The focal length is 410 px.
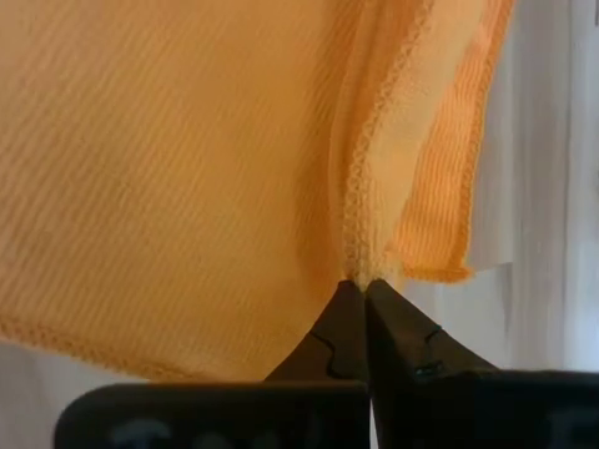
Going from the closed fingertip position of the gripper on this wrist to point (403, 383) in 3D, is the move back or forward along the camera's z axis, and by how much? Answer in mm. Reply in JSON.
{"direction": "back", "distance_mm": 42}

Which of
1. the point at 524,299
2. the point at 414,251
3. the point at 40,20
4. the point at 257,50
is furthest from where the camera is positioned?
the point at 524,299

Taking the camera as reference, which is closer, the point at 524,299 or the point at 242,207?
the point at 242,207

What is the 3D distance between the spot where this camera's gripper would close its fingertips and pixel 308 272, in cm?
3.4

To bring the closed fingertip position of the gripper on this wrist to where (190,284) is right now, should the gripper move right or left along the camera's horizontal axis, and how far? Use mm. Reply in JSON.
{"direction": "left", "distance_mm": 49}

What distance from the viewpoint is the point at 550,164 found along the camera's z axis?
17.6 cm

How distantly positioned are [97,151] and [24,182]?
2.0 centimetres

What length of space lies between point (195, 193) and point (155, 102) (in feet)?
0.092

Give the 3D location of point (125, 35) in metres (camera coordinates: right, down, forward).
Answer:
(-0.047, -0.051, 0.111)

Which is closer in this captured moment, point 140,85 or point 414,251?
point 140,85

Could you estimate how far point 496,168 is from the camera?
16.5 centimetres

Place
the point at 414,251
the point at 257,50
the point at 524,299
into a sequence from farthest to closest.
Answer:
the point at 524,299 > the point at 414,251 > the point at 257,50

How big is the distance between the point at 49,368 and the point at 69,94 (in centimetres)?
7.6

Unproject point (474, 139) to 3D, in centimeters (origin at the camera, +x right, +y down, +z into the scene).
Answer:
(6.9, -3.3, 15.6)

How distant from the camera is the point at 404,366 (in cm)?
6.5

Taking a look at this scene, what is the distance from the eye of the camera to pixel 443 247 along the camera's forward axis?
0.157m

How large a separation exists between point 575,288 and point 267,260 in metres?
0.160

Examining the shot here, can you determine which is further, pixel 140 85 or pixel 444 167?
pixel 444 167

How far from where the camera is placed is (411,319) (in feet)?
0.261

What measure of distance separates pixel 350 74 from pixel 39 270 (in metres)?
0.110

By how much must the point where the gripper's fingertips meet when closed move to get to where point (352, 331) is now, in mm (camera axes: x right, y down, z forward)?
(-5, 1, -33)

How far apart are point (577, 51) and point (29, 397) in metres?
0.239

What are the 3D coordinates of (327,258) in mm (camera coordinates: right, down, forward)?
(10, 12, 140)

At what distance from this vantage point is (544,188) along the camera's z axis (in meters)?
0.176

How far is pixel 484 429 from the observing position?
0.136 feet

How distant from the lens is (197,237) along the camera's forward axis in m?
0.126

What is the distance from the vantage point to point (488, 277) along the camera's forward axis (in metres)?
0.172
